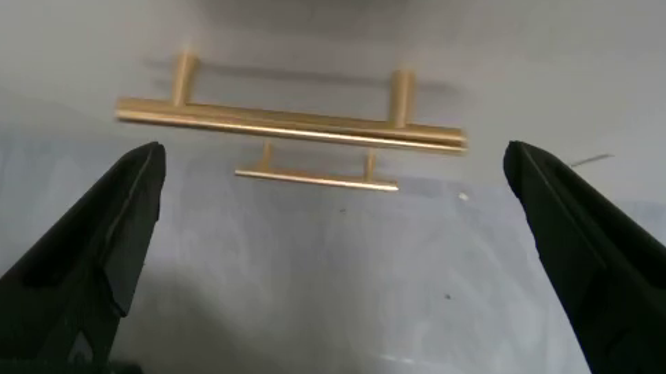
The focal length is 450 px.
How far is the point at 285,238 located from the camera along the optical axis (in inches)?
23.89

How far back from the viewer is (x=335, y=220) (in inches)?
23.88

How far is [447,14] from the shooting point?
0.166 meters

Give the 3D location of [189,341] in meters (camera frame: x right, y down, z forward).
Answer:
(-0.190, 0.203, 0.590)

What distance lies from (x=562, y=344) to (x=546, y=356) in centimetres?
2.5

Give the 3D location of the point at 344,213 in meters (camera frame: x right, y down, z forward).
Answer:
(0.014, 0.035, 0.606)

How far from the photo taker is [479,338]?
1.910ft

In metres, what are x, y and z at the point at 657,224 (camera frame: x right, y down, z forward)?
(0.404, 0.047, 0.589)

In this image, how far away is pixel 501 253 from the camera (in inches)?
23.44

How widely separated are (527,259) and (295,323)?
31.0 cm

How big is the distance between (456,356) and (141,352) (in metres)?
0.406

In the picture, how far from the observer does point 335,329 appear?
0.596 metres

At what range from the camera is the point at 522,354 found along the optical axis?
1.892 feet

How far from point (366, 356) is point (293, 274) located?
13.9 cm

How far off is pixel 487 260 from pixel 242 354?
1.113 ft

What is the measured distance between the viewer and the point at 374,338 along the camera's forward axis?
586 millimetres

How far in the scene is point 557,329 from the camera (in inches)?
23.01

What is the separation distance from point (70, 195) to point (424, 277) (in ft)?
1.668
